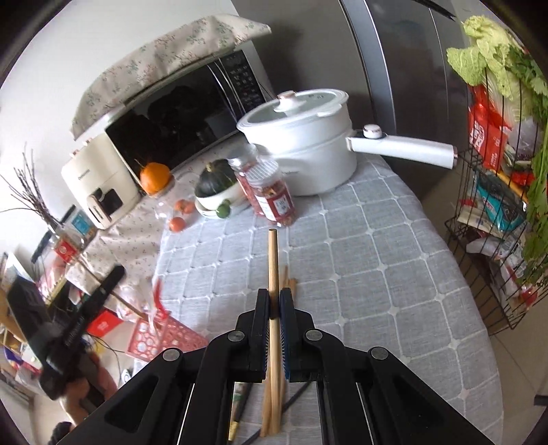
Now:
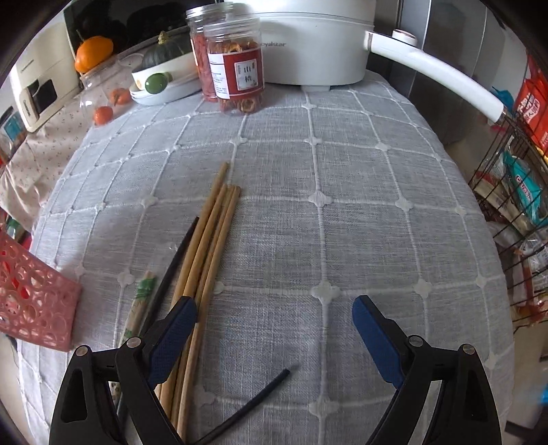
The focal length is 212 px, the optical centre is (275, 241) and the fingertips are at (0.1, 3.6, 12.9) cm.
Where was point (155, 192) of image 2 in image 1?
[248, 286]
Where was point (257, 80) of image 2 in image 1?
[289, 206]
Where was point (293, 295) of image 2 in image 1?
[327, 325]
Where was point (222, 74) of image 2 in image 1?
[268, 208]
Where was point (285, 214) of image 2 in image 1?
[320, 288]
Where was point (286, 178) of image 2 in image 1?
[318, 269]
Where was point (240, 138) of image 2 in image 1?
[288, 247]
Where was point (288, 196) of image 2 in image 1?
[320, 279]
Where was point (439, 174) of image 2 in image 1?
[409, 236]
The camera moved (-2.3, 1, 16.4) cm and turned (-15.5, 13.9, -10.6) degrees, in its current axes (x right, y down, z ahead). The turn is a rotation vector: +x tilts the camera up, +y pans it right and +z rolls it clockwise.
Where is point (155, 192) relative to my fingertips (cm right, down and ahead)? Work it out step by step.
Match in image 1: (248, 286)
Lens distortion: too large to triangulate
Depth ~ 16.4 cm
Right of the camera ~ -10.7 cm
Down from the camera ~ -4.3 cm
Offset = (right, down, depth) - fingertips = (-10.7, -4.3, 16.4) - (0.1, 3.6, 12.9) = (-10.8, -7.9, 3.5) cm
If I closed now, would that point be between the fingertips? no
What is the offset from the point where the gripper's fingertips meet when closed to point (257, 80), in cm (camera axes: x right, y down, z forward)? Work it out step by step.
Match in image 1: (289, 206)
Lens distortion: too large to triangulate
Depth ~ 18.0 cm
Right of the camera ~ -2.0 cm
Down from the camera ~ -17.4 cm
Offset = (right, down, depth) - fingertips = (-2.0, -17.4, 18.0) - (0.1, 3.6, 12.9) = (-2.1, -21.0, 5.1) cm
If I closed now, would that point be between the fingertips? no
